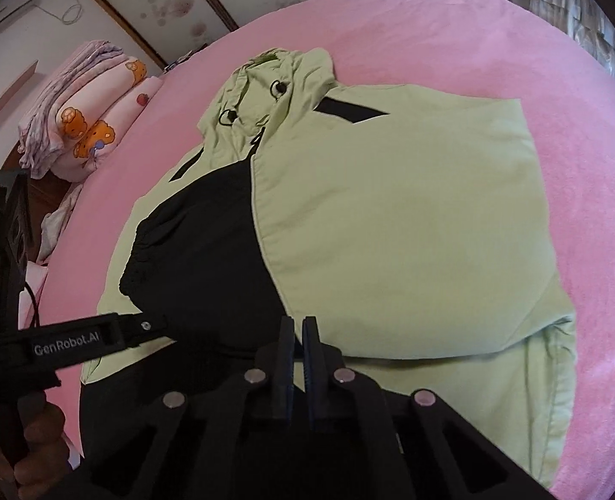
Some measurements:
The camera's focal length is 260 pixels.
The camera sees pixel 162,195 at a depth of 31.3 centimeters.
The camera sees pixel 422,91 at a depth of 20.9 centimeters.
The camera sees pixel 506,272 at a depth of 12.1 centimeters.
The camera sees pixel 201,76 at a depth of 67.8 centimeters.
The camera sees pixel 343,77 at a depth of 29.3 centimeters.
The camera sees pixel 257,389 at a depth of 7.1 centimeters.
